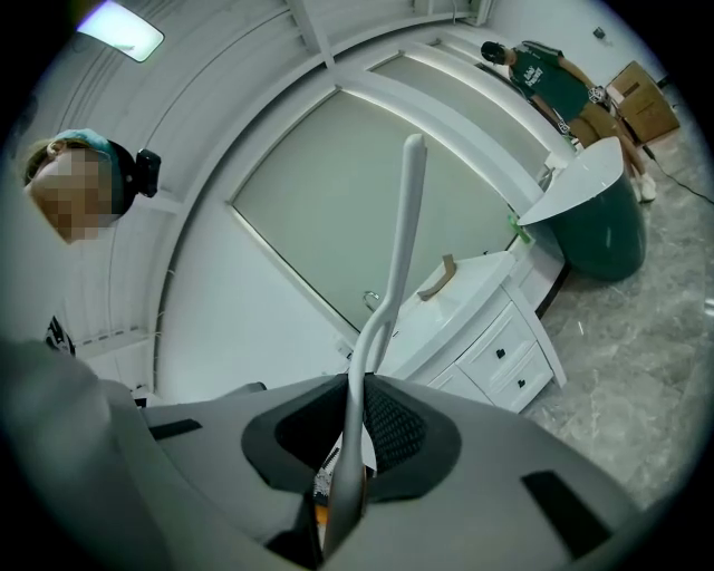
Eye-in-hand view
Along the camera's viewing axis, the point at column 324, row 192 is 1.124 meters out.
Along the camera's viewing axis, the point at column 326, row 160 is 1.095 meters out.
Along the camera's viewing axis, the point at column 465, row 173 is 0.985 meters out.
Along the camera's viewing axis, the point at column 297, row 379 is 1.056 meters out.
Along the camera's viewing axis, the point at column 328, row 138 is 1.074 meters out.
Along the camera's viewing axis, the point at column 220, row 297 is 1.103 meters out.
